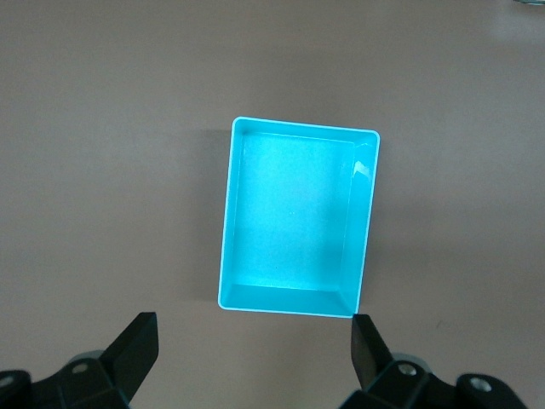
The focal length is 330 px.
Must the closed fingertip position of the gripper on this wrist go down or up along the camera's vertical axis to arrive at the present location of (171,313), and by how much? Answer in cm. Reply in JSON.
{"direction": "down", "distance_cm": 14.8}

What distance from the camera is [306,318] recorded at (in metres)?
0.675

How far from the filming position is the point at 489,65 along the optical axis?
0.643 metres

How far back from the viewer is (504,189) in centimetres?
67.0

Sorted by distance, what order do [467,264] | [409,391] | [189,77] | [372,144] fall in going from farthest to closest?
[467,264]
[189,77]
[372,144]
[409,391]

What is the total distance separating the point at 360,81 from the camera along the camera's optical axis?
0.633 metres

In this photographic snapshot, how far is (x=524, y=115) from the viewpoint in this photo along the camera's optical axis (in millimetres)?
656

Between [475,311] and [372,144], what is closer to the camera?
[372,144]

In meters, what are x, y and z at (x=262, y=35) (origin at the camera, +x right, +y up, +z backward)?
(-0.023, 0.324, -0.615)

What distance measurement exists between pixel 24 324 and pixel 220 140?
531mm

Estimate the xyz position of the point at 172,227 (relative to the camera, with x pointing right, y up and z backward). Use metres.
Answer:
(-0.200, -0.039, -0.642)

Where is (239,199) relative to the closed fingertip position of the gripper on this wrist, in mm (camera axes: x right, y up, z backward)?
(-58, 78, -478)

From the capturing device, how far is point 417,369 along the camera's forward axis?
10.6 centimetres

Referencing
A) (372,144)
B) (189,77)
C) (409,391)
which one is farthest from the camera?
(189,77)

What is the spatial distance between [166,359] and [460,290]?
2.050 feet

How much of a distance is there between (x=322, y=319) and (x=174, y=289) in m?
0.304

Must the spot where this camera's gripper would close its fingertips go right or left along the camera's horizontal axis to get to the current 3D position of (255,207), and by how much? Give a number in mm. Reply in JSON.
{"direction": "left", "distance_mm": 29}

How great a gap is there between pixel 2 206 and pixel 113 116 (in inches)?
10.77

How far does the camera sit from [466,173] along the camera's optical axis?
0.662 meters

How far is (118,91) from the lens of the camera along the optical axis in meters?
0.612

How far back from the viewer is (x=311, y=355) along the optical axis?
684 mm

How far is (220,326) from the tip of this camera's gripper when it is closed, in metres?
0.543

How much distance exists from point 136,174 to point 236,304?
31.0 cm

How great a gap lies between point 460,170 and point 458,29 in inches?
10.74

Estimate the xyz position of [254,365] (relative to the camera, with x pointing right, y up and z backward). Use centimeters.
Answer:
(-4.3, -32.5, -68.0)

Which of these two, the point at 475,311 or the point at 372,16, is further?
the point at 475,311

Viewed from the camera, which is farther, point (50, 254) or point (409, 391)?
point (50, 254)
